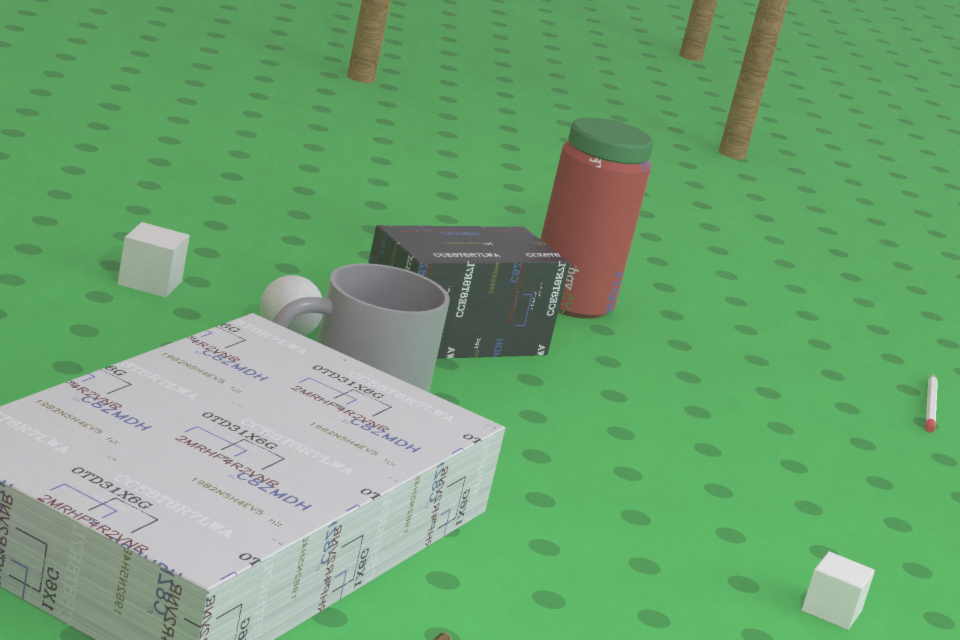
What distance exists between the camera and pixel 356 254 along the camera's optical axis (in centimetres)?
152.9

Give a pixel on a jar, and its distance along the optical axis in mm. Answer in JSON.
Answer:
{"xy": [597, 210], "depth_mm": 1467}

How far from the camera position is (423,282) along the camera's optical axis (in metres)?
1.292

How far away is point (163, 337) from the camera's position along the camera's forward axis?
1.312 metres

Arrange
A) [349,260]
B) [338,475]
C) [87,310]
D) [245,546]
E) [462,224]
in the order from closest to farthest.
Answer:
1. [245,546]
2. [338,475]
3. [87,310]
4. [349,260]
5. [462,224]

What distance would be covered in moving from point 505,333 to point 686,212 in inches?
17.91

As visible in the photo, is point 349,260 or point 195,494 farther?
point 349,260

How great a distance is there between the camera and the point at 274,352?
1187 millimetres

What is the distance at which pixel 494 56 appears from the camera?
7.132ft

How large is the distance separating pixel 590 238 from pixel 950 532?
0.348 metres

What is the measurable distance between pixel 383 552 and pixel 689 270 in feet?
2.120

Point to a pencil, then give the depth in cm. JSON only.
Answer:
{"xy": [931, 404], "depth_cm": 147.8}

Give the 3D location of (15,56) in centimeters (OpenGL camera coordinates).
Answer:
(-41.9, 23.8, -180.5)

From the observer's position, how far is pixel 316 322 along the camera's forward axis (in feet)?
4.405

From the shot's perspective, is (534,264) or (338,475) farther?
(534,264)

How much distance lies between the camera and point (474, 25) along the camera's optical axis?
7.495ft

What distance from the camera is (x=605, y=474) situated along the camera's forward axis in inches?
49.78

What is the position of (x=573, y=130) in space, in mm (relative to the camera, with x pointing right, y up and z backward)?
(69, 139, -1470)

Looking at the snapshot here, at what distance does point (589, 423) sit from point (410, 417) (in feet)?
0.719
